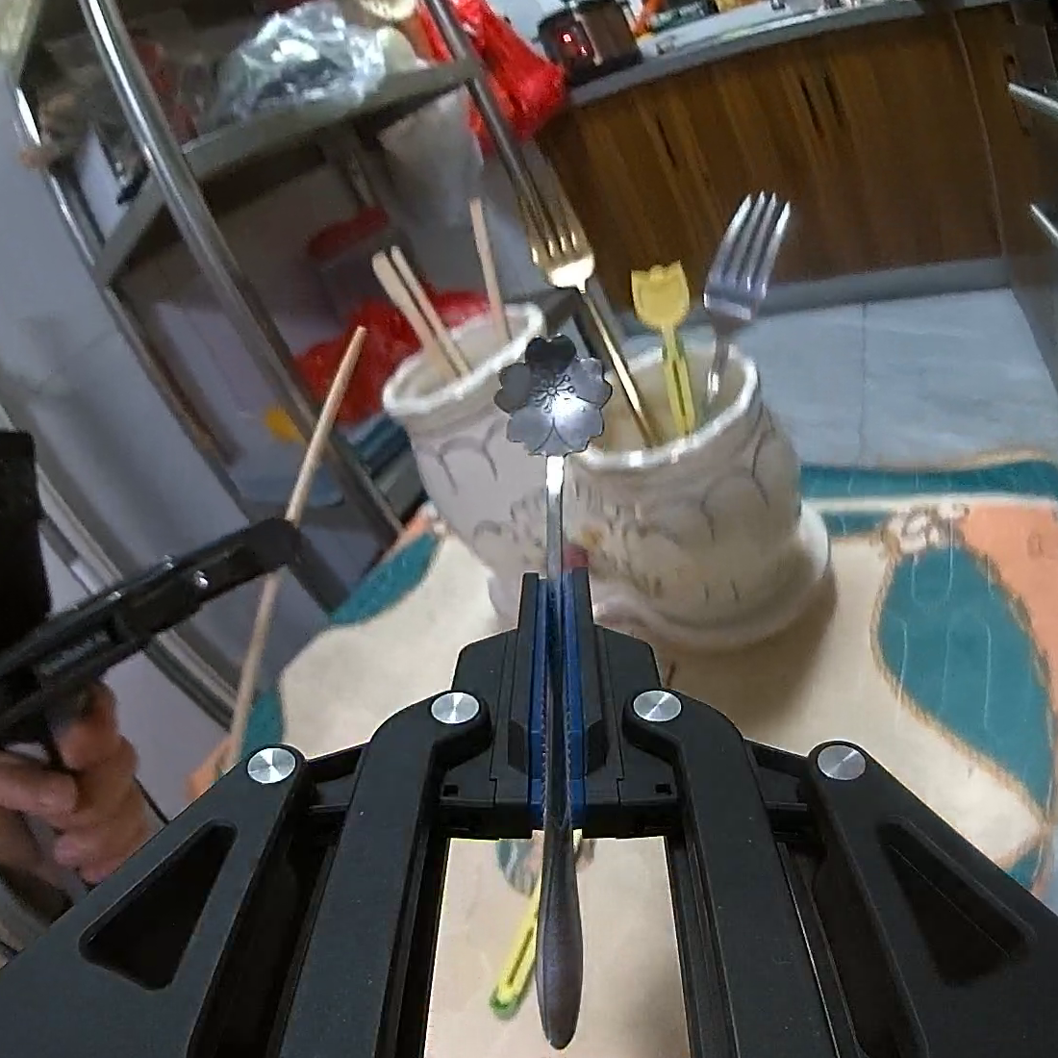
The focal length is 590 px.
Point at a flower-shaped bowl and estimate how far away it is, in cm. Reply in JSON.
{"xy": [554, 394], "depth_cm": 14.0}
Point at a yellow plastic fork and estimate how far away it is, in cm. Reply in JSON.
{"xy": [516, 955], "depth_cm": 16.3}
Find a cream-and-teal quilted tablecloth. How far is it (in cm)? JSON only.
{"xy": [971, 580], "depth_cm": 21.7}
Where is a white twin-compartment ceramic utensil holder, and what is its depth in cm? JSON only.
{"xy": [652, 524], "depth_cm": 21.4}
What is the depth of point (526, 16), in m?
1.584
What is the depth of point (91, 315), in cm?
64.3
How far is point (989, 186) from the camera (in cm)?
108.0
